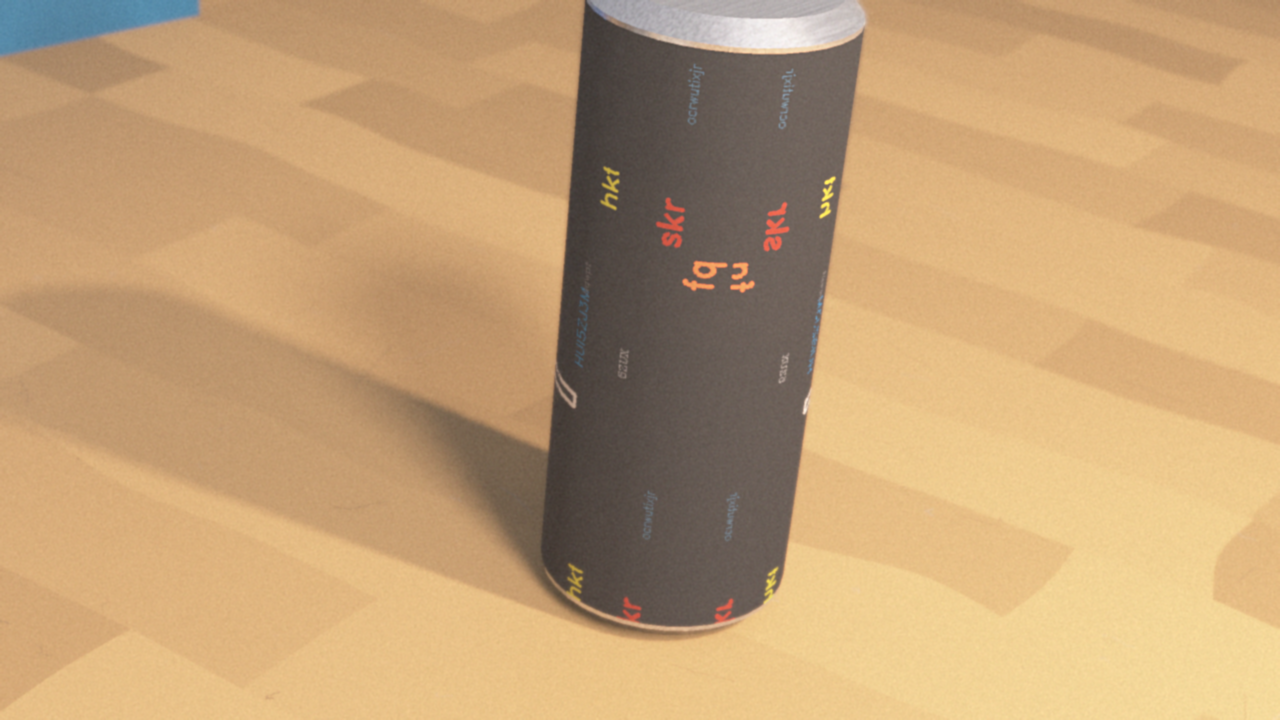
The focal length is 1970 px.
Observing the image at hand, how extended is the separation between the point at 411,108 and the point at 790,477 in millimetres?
303

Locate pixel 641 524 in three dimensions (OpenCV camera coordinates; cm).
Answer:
(0.0, 3.3, 39.6)

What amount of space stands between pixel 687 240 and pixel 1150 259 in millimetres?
286

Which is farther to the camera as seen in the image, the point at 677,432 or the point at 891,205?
the point at 891,205

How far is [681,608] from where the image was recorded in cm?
40.4

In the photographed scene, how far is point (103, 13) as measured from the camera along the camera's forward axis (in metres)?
0.700

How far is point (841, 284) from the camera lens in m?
0.573

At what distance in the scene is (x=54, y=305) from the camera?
518mm

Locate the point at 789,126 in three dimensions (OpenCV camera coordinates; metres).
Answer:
(0.027, -0.042, 0.358)

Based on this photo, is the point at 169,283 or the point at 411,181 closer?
the point at 169,283

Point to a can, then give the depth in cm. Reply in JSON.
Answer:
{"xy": [693, 300], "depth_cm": 37.2}

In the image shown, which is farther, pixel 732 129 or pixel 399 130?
pixel 399 130

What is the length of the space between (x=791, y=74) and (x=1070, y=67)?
0.444 m

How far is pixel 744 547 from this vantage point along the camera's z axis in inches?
15.85

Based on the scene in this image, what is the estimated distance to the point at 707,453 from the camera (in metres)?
0.387

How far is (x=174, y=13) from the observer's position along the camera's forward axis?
0.723 meters

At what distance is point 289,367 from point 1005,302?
0.686 feet

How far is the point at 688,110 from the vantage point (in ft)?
1.163
